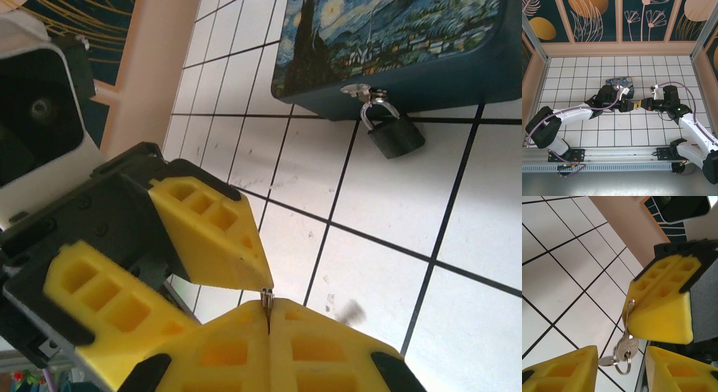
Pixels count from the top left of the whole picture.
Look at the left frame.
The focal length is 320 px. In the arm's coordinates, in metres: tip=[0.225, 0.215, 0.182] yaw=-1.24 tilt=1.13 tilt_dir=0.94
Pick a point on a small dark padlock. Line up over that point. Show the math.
Small dark padlock: at (393, 135)
Going straight down, the gripper lands at: (486, 317)
Gap right in the picture: about -0.022 m
Gap up in the picture: about 0.128 m
Picture right, in the arm's axes = (cos(yaw), sin(yaw)) = (cos(-1.24), sin(-1.24)) = (0.325, -0.946)
Picture up, in the arm's axes = (-sin(yaw), cos(yaw)) = (0.946, 0.325)
Move = gap right * picture right + gap up * picture up = -0.022 * (0.325, -0.946) + 0.128 * (0.946, 0.325) = (0.114, 0.062) m
Target = tip + move = (0.225, 0.215) + (0.114, 0.062) = (0.339, 0.277) m
Distance to move = sqrt(0.114^2 + 0.062^2) = 0.130 m
Already lined up (within 0.02 m)? 0.130 >= 0.02, so no
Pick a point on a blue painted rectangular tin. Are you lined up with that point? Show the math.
Blue painted rectangular tin: at (391, 41)
Going straight down, the gripper lands at: (486, 317)
Gap right in the picture: about 0.014 m, ignoring height (the point only appears left of the landing spot because of the viewpoint)
Gap up in the picture: about 0.155 m
Picture right, in the arm's axes = (cos(yaw), sin(yaw)) = (cos(-1.24), sin(-1.24)) = (0.325, -0.946)
Picture up, in the arm's axes = (-sin(yaw), cos(yaw)) = (0.946, 0.325)
Move = gap right * picture right + gap up * picture up = 0.014 * (0.325, -0.946) + 0.155 * (0.946, 0.325) = (0.151, 0.037) m
Target = tip + move = (0.225, 0.215) + (0.151, 0.037) = (0.376, 0.252) m
Distance to move = sqrt(0.151^2 + 0.037^2) = 0.155 m
Lined up (within 0.02 m)? 0.155 >= 0.02, so no
